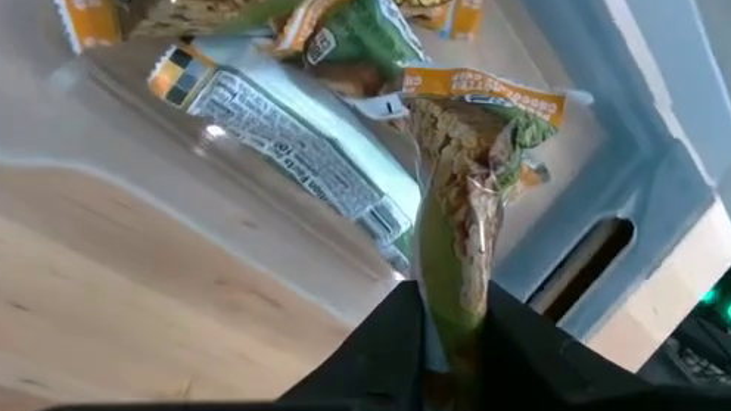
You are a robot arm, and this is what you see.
- farther target (the orange-and-green granola bar seen at 457,201, the point at 694,196): The point at 694,196.
- direct distance the orange-and-green granola bar seen at 457,201–the point at 317,385: 0.043 m.
- depth of the point at 317,385: 0.061 m.
- camera range to the point at 179,271: 0.187 m.
- further back: the point at 526,233 or the point at 469,223: The point at 526,233.
- the point at 425,137 vs the point at 236,78 nearer: The point at 425,137.
